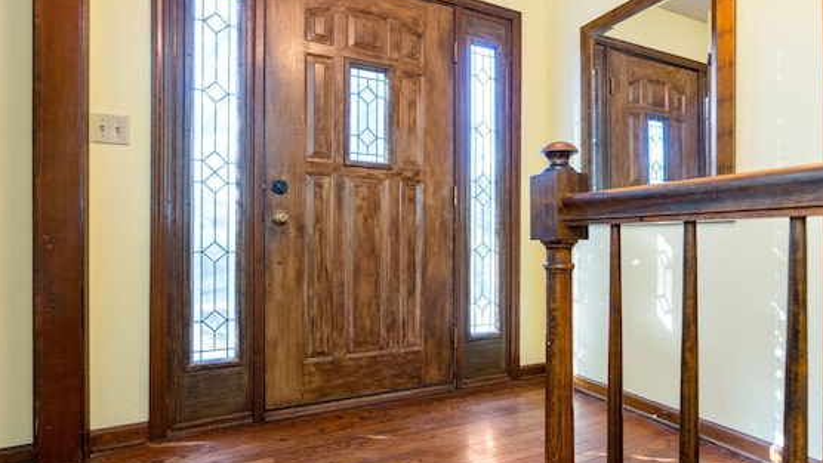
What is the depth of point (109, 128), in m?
1.81
